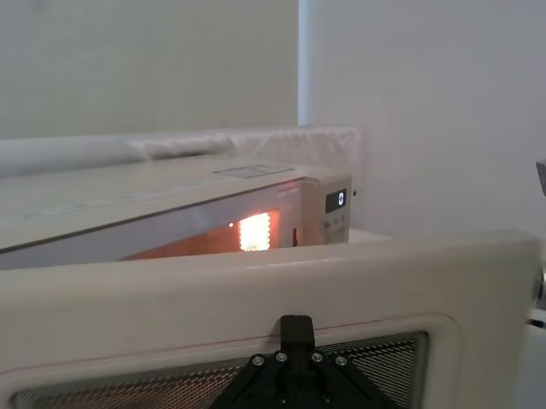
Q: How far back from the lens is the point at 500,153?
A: 33.7 in
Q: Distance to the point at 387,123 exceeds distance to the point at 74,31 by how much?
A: 18.5 in
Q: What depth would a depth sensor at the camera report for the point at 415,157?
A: 38.5 in
